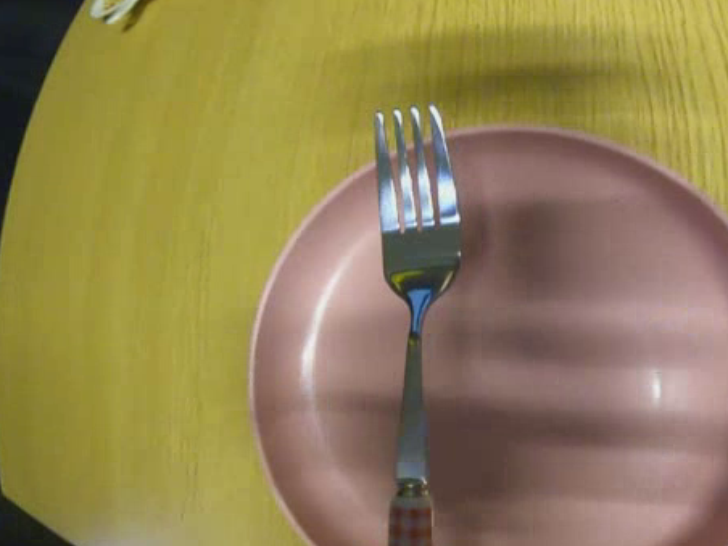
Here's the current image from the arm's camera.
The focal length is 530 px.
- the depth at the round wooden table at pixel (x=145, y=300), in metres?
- Approx. 0.320 meters.
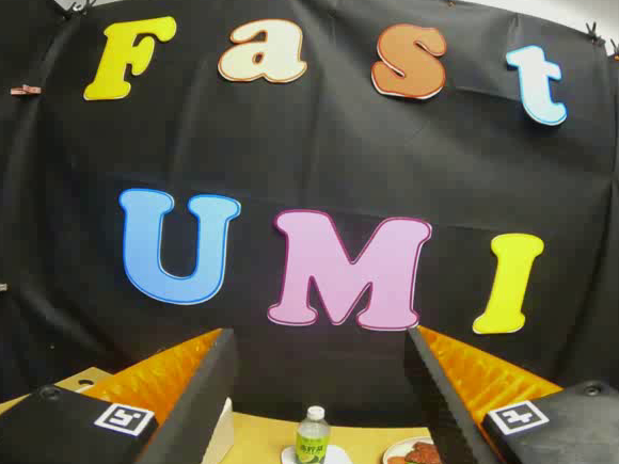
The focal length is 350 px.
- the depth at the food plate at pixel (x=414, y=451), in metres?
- Approx. 0.592 meters.
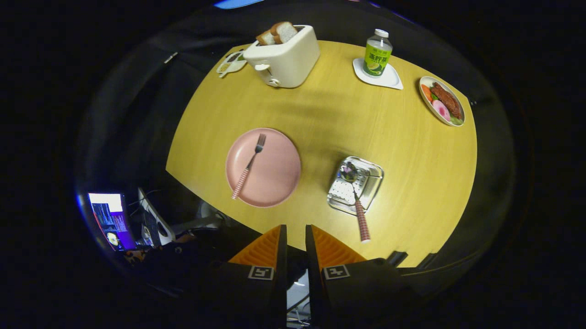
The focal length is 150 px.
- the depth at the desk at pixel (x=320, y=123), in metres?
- Approx. 0.345 meters.
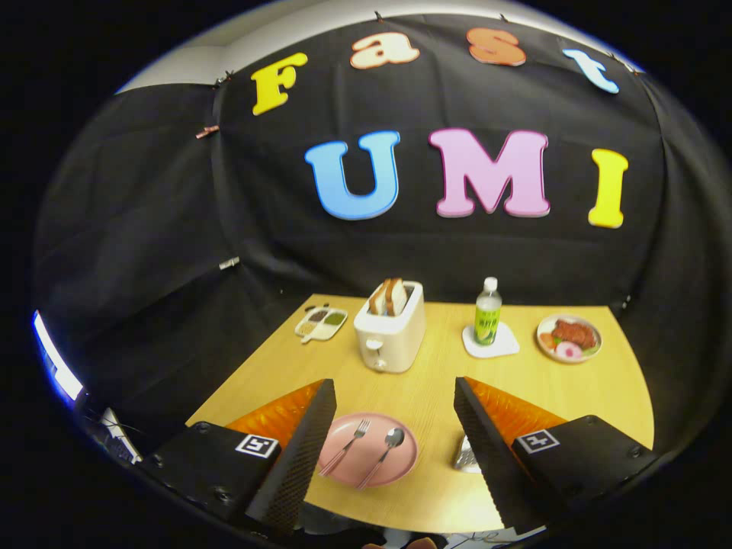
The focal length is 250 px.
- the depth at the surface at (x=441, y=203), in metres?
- Approx. 0.692 meters.
